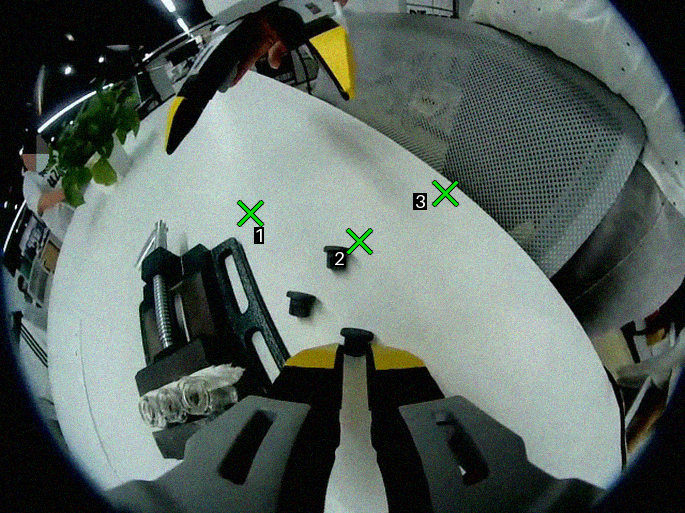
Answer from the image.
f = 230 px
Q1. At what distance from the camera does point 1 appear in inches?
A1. 7.6 inches

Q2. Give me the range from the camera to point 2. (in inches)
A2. 6.5 inches

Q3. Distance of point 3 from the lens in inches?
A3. 7.1 inches

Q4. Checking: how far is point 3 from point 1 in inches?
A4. 6.9 inches

